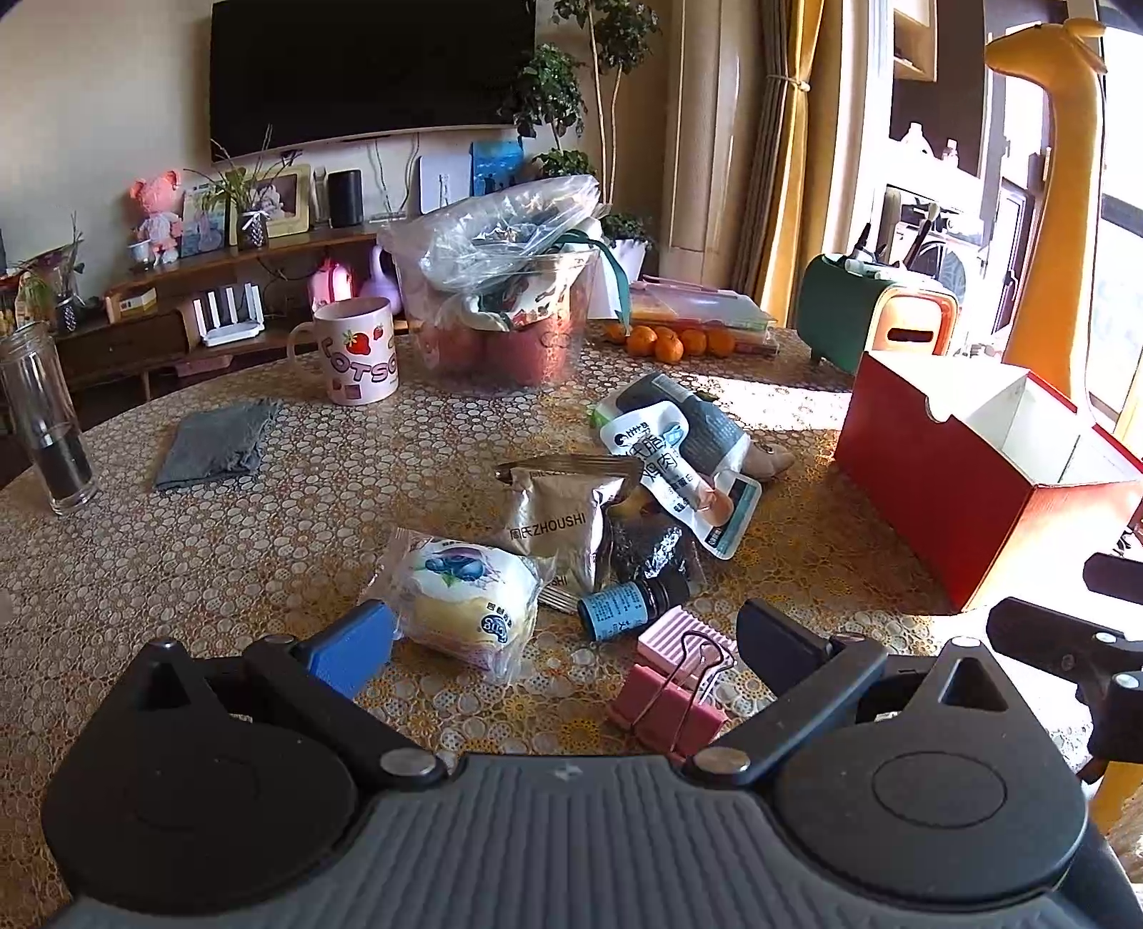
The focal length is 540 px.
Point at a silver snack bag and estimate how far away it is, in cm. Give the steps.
Position in the image: (561, 494)
Edges: (562, 607), (570, 455)
Apparent size = √((570 - 562)² + (607 - 455)²) = 152 px
True size ≈ 9.5 cm
Distance from the camera = focal length × true size / apparent size = 540 × 9.5 / 152 = 33.8 cm
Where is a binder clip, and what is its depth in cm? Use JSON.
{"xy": [672, 720], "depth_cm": 22.1}
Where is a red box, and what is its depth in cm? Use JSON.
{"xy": [982, 466], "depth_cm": 27.2}
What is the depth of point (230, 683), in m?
0.078
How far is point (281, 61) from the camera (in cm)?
123.1
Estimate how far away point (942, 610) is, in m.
0.295
